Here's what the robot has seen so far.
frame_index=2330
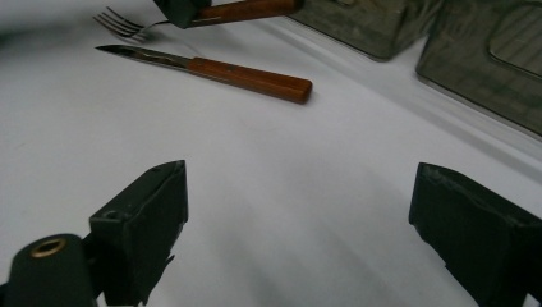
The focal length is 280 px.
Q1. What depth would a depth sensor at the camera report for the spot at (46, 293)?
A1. Maybe 4.6 centimeters.

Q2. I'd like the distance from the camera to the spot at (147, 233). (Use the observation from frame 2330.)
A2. I'd say 6.5 centimeters.

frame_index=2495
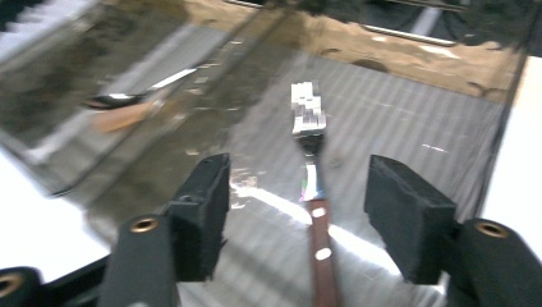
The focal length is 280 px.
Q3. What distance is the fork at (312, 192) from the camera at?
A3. It's roughly 20.1 centimeters from the lens.

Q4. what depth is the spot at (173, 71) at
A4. About 31.7 centimeters.

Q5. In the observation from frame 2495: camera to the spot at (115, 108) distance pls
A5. Somewhere near 29.5 centimeters.

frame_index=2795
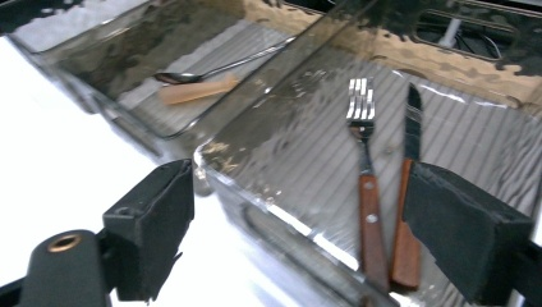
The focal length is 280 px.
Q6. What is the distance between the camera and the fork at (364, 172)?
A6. About 22.4 centimeters from the camera.

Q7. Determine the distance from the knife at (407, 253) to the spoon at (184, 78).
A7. Best guess: 28.3 centimeters.

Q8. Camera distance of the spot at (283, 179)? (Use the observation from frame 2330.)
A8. Roughly 14.9 centimeters.

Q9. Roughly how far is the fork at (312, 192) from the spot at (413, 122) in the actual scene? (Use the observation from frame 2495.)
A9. approx 10.4 centimeters

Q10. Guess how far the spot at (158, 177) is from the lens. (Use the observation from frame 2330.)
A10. It's roughly 7.7 centimeters from the lens.

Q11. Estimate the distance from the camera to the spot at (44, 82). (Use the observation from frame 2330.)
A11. Somewhere near 22.5 centimeters.

